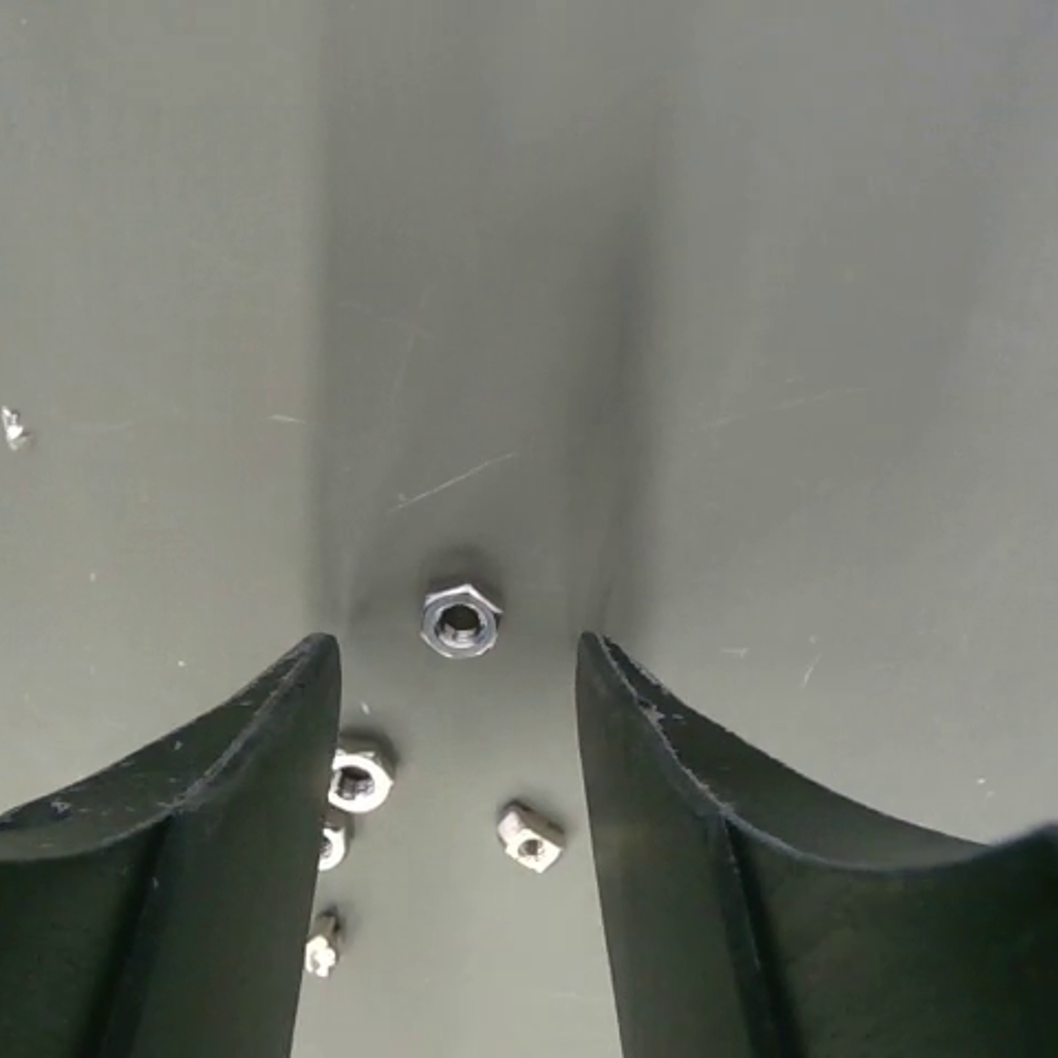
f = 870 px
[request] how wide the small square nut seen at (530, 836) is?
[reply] I'd say 1.3 cm.
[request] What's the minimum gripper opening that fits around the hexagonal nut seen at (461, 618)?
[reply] About 1.4 cm across.
